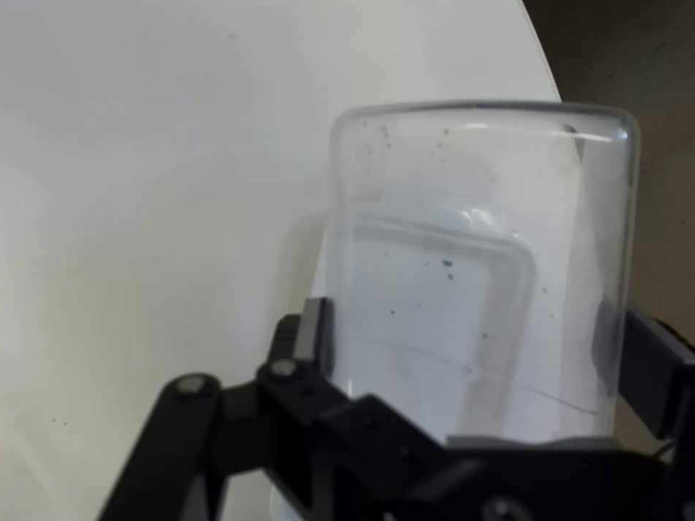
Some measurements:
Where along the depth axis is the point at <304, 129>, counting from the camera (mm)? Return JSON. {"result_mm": 266}
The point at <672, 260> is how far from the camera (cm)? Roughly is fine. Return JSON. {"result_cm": 106}
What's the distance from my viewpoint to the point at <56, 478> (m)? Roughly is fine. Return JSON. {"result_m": 0.28}
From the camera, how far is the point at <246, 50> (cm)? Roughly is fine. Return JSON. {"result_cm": 27}
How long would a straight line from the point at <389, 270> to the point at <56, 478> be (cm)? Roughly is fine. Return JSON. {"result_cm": 22}
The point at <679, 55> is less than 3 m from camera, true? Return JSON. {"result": true}
